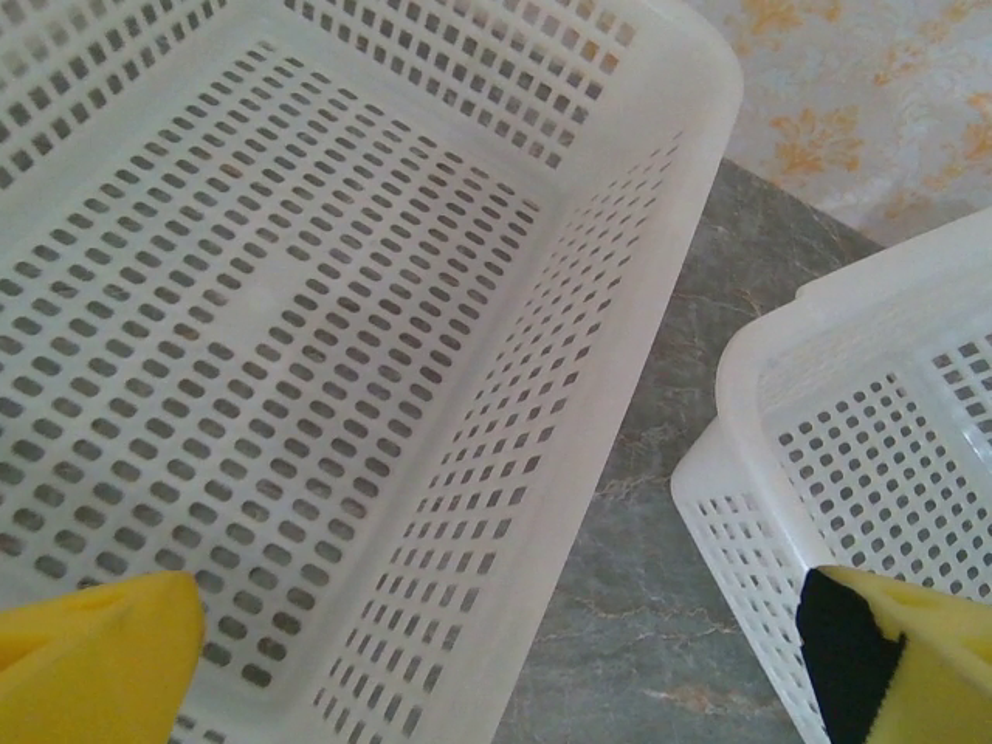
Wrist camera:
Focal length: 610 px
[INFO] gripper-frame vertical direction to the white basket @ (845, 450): Down.
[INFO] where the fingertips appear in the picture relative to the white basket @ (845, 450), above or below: Below.
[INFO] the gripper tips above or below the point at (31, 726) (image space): Above.
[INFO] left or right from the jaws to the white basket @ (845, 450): Right.
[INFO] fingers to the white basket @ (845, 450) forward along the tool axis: 0.207m.
